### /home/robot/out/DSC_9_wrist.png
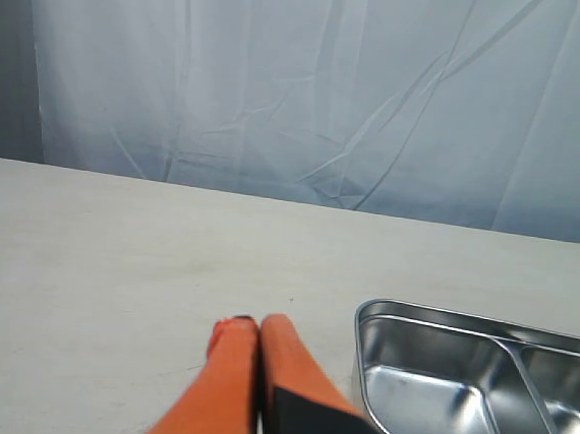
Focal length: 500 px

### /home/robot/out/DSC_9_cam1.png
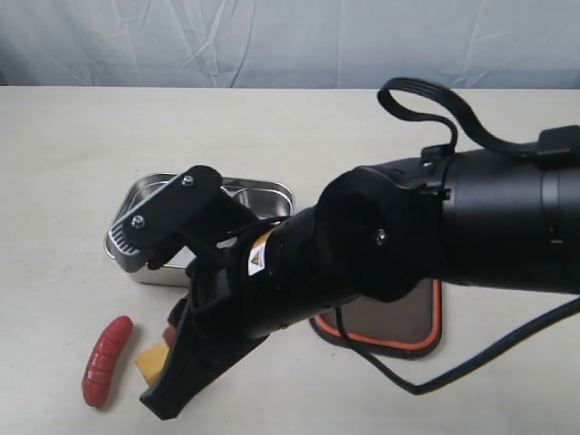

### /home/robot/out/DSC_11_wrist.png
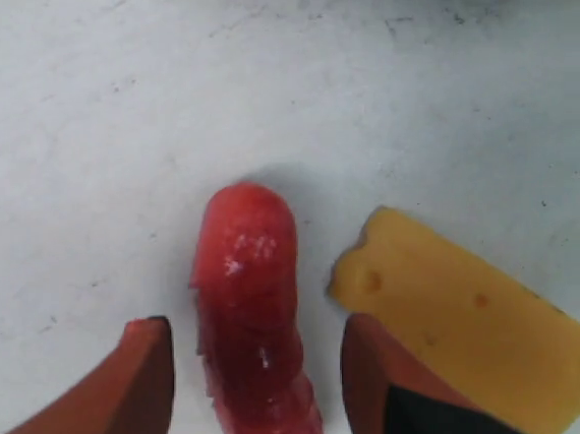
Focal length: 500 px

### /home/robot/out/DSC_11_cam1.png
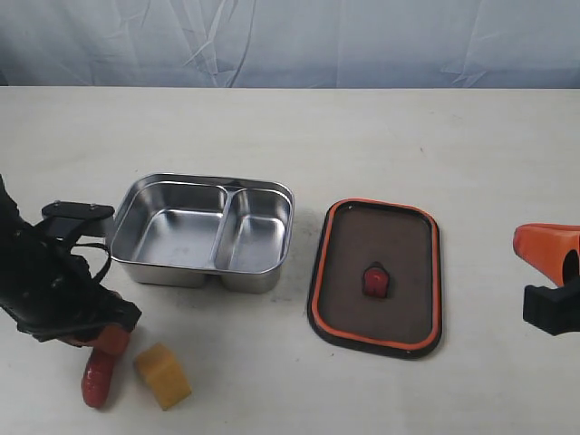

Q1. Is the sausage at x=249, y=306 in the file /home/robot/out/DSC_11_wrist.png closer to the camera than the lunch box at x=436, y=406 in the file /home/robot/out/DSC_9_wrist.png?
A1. yes

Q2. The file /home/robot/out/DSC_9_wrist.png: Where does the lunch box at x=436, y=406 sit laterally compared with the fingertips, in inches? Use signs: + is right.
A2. 5.6

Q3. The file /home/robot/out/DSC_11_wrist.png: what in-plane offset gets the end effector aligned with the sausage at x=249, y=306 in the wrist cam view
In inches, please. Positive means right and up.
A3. (-0.1, 0.3)

